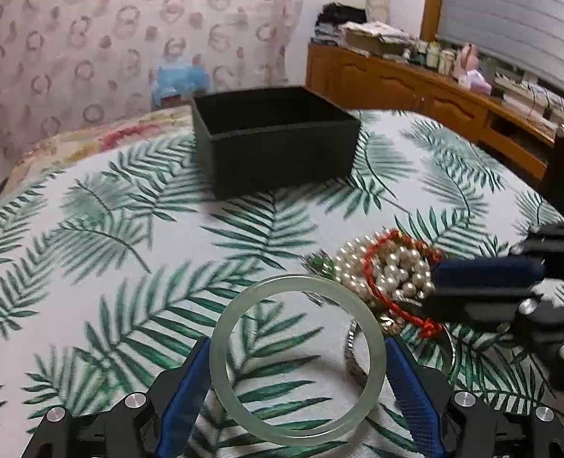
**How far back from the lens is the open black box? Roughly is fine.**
23 centimeters

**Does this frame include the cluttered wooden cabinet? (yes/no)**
yes

